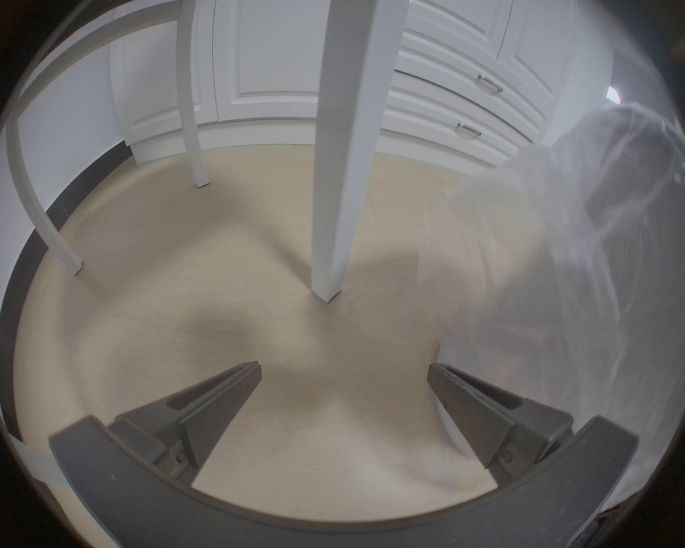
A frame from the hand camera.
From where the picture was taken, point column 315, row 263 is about 16.6cm away.
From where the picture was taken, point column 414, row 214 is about 33.9cm away.
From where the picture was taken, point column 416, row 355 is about 18.0cm away.
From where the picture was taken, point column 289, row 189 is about 33.2cm away.
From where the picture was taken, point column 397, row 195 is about 37.7cm away.
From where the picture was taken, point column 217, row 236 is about 23.8cm away.
